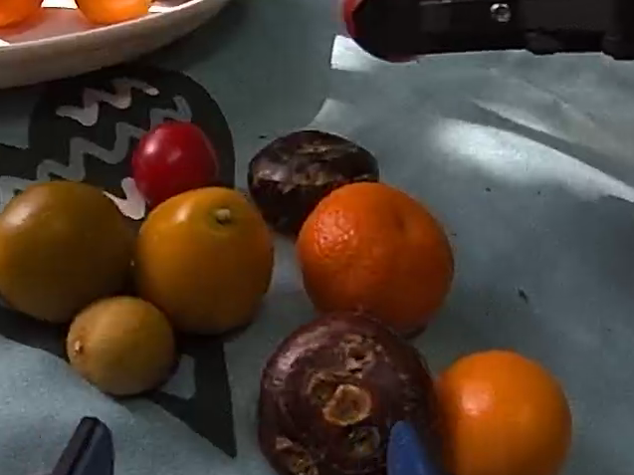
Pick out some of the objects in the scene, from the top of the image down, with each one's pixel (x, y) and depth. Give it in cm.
red cherry tomato: [173, 158], 18.7 cm
dark purple fruit: [287, 178], 18.7 cm
orange fruit: [371, 248], 15.5 cm
orange fruit: [205, 257], 14.7 cm

